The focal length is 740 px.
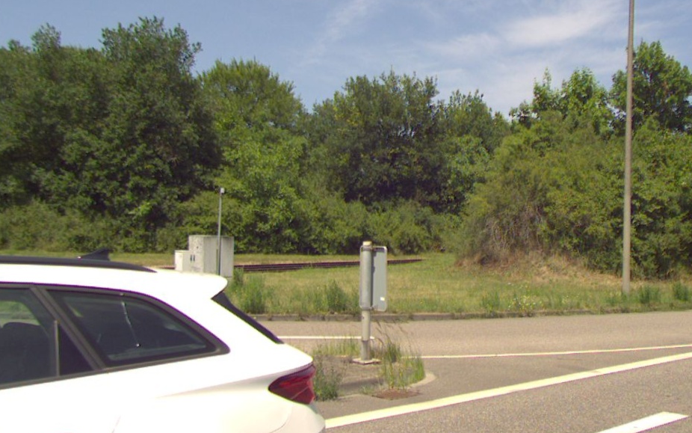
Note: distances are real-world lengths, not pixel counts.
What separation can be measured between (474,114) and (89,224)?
33667mm

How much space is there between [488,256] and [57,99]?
89.4ft

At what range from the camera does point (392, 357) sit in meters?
9.42

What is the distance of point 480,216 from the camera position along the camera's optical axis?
27.7m

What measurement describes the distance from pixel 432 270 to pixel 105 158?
2081 cm

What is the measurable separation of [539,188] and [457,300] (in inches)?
430

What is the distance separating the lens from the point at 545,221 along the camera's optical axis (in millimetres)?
27017

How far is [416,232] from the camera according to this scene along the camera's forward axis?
163ft

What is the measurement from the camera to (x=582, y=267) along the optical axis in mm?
25992

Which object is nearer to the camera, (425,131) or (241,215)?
(241,215)

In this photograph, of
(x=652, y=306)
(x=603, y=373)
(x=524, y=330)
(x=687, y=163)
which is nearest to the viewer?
(x=603, y=373)

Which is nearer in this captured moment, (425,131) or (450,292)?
(450,292)

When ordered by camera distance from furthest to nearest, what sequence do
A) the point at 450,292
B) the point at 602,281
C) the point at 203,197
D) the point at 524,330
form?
the point at 203,197 → the point at 602,281 → the point at 450,292 → the point at 524,330

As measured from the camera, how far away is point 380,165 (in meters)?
54.9

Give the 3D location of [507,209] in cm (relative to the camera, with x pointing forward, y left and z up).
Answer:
(2751, -604, 23)

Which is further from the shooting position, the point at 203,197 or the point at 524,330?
the point at 203,197

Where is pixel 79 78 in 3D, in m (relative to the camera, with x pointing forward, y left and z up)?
(43.42, 15.25, 7.57)

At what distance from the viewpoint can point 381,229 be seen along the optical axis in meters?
47.8

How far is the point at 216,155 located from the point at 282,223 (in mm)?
7686

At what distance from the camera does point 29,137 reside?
43.4 m

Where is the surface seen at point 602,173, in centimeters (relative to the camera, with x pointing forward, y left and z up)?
(2649, -927, 146)

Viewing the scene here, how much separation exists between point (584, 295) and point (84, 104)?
33805 mm

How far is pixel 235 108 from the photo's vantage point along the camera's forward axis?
4870cm
